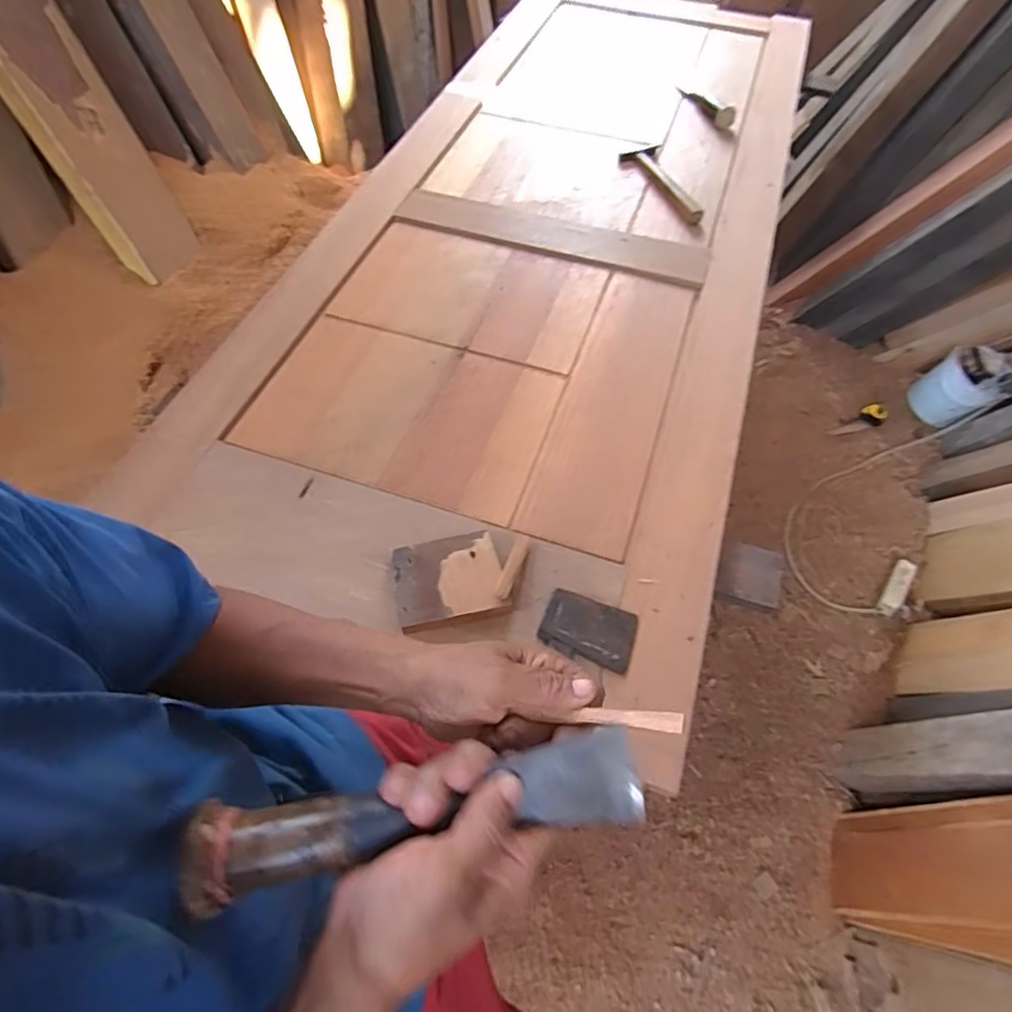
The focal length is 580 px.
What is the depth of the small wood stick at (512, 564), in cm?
72.0
